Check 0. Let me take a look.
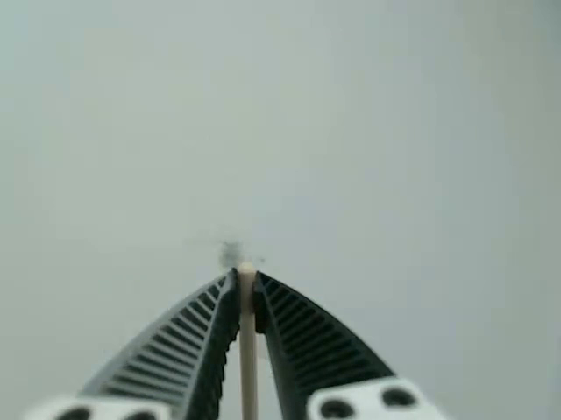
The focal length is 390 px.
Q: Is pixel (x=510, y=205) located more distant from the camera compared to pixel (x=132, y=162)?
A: yes
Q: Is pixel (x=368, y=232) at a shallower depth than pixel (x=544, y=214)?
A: yes
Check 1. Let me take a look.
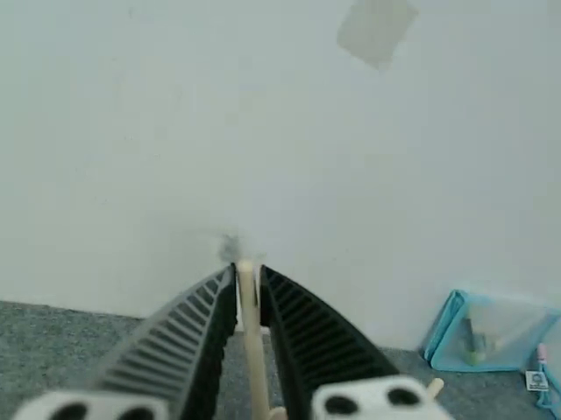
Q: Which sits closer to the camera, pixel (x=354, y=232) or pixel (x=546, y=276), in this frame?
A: pixel (x=354, y=232)
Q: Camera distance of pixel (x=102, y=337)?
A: roughly 35.6 cm
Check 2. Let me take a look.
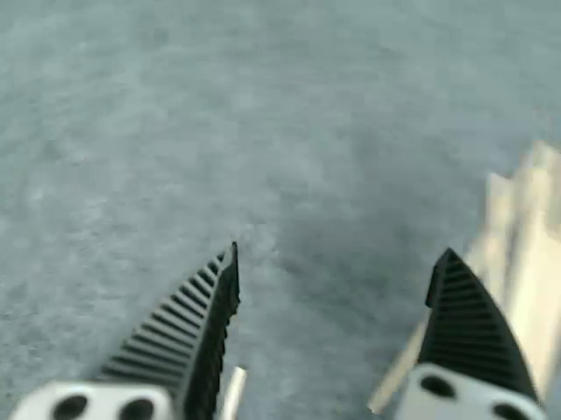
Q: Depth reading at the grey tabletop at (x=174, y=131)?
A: roughly 20.3 cm
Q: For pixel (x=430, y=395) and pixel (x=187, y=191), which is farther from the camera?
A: pixel (x=187, y=191)
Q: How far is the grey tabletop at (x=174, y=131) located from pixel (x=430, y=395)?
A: roughly 17.2 cm
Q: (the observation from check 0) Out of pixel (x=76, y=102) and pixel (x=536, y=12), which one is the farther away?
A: pixel (x=536, y=12)
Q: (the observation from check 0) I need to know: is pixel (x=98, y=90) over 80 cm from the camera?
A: no
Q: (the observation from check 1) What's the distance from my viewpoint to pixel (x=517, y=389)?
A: roughly 53.4 cm
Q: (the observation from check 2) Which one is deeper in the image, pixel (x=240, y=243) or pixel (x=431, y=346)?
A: pixel (x=240, y=243)
